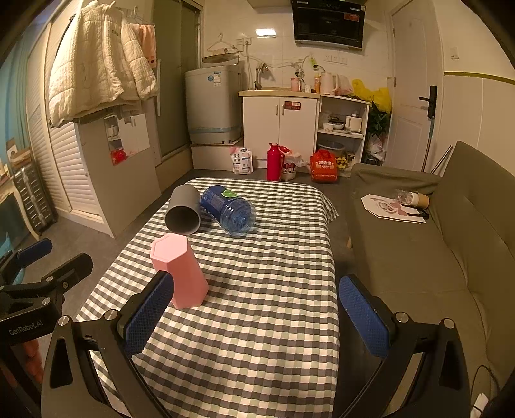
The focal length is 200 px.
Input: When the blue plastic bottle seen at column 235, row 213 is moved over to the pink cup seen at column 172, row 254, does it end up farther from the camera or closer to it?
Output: Closer.
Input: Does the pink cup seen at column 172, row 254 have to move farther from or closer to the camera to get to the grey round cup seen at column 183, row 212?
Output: Farther.
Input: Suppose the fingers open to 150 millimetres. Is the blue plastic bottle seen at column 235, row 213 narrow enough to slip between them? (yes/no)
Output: Yes.
